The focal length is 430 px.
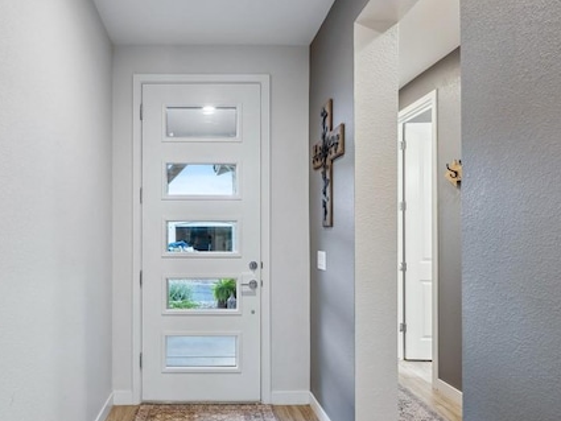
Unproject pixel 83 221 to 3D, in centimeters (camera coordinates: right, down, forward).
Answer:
(-110, 6, 228)

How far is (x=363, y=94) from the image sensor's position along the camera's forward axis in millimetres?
2381

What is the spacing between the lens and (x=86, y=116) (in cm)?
237

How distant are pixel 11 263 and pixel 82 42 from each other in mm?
1446

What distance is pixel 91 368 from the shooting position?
93.7 inches

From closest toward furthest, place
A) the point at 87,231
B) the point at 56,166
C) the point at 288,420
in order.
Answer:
the point at 56,166 < the point at 87,231 < the point at 288,420

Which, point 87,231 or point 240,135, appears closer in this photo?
point 87,231

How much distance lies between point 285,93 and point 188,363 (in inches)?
83.9

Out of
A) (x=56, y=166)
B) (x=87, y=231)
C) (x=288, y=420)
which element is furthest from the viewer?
(x=288, y=420)

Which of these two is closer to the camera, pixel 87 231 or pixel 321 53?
pixel 87 231

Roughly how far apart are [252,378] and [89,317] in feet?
4.38

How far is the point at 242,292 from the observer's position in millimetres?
3160

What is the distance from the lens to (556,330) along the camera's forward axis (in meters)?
1.04

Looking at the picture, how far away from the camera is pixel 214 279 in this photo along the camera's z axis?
124 inches

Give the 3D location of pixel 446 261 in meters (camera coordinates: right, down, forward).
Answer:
(1.27, 0.41, 3.52)

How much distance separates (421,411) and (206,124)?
101 inches

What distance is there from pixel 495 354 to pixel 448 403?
2.39 metres

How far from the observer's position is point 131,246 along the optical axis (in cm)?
304

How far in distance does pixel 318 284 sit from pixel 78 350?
1.59m

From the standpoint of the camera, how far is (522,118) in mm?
1176

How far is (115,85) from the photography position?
3084 millimetres

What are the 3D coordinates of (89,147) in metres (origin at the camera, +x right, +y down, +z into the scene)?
(-1.12, -0.37, 2.42)

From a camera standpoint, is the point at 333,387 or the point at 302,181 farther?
the point at 302,181
